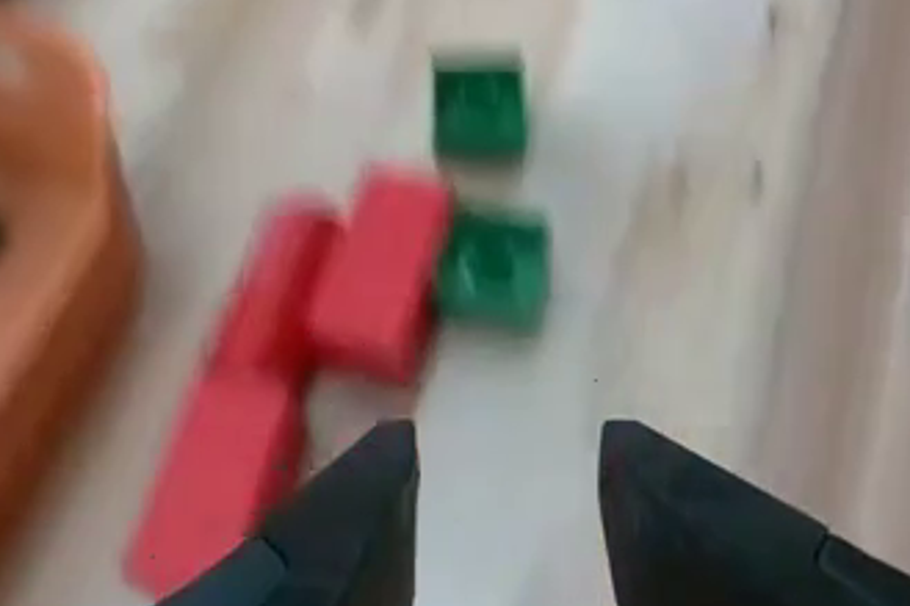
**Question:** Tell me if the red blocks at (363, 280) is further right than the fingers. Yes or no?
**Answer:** No.

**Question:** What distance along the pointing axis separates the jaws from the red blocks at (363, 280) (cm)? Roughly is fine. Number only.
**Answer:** 15

